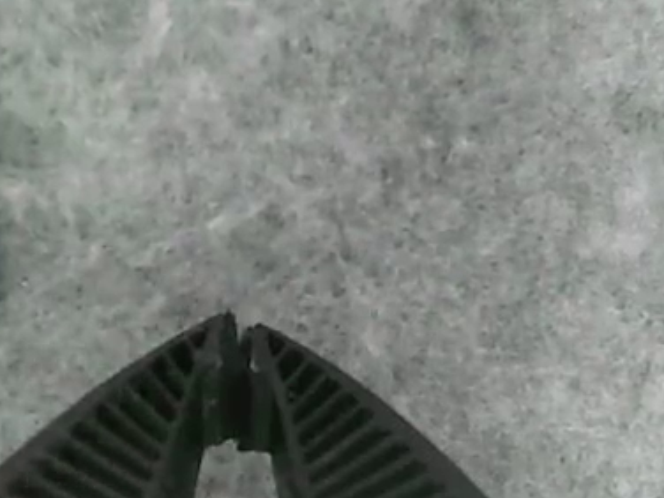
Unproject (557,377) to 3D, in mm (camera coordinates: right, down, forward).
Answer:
(39, 22, 146)

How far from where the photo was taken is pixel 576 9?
142 millimetres

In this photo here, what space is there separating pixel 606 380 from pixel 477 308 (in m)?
0.028

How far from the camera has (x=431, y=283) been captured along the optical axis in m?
0.139

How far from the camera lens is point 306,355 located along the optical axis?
4.53 inches

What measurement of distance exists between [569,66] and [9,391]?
108 millimetres

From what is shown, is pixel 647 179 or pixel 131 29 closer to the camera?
pixel 131 29

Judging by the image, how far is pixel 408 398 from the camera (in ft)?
0.455

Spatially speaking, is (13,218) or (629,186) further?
(629,186)

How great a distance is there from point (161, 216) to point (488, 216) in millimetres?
56

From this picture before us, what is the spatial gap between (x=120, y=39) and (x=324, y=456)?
70 mm

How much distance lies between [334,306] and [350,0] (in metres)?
0.051

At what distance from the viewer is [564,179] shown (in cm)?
14.4

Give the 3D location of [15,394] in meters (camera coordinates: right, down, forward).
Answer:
(-0.049, 0.022, 0.122)

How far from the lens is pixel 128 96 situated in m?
0.123

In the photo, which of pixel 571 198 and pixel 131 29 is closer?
pixel 131 29

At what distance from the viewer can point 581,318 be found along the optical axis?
147 millimetres

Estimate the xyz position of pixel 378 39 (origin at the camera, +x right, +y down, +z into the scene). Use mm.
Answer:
(8, -35, 133)

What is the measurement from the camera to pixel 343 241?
134mm

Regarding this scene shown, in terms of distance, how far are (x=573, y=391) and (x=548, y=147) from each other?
43 mm

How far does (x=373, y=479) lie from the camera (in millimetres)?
93
